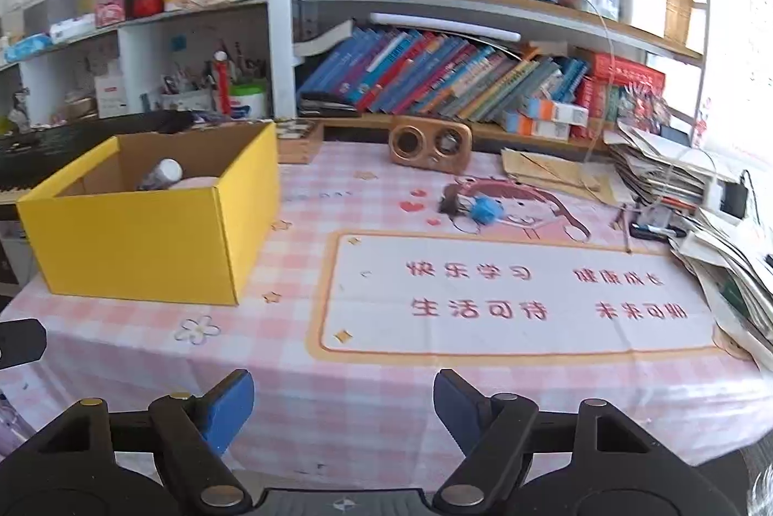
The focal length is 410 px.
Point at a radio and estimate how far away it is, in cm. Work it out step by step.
Pixel: (431, 146)
Endpoints: (388, 136), (472, 151)
Apparent span = √((472 - 388)² + (151 - 136)²) = 85 px
True span ≈ 13.8 cm
Depth = focal length × true span / apparent span = 410 × 13.8 / 85 = 66.6 cm
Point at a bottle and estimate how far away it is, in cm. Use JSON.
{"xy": [162, 174], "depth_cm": 46.9}
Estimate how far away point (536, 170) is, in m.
0.65
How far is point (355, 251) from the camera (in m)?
0.45
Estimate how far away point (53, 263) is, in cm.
35.4
